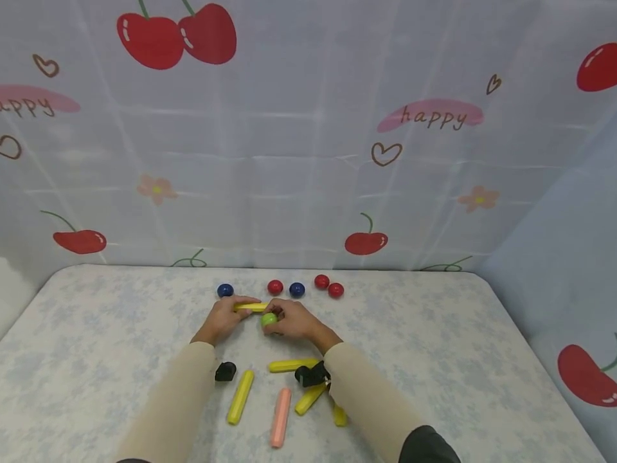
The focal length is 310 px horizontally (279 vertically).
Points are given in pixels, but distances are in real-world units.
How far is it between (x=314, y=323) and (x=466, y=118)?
441 millimetres

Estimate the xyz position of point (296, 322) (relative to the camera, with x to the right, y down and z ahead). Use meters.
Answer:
(-0.020, 0.176, 0.533)

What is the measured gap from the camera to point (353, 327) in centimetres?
62.3

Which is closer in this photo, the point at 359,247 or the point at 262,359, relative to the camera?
the point at 262,359

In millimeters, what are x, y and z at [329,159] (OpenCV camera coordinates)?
(36, -137, 524)

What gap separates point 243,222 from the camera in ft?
2.045

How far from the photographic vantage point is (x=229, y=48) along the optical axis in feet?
1.257

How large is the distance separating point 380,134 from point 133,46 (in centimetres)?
36.8

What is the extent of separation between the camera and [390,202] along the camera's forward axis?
2.014 feet

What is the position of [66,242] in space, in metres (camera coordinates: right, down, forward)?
(-0.520, 0.027, 0.634)

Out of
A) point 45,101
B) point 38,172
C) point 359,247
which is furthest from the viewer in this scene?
point 359,247

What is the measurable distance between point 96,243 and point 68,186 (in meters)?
0.172

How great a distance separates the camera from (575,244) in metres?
0.585

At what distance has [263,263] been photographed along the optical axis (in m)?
0.716

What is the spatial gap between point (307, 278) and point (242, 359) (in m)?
0.251

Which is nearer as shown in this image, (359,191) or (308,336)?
(308,336)

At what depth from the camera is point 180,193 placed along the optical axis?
56.1 cm

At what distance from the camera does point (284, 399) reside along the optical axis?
1.629 feet

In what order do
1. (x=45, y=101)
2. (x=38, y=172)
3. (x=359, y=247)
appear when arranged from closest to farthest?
(x=45, y=101) → (x=38, y=172) → (x=359, y=247)

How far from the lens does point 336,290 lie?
2.192 feet

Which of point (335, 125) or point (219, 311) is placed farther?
point (219, 311)

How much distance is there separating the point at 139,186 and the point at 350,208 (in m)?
0.396

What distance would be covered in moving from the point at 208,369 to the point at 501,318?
59.1 cm
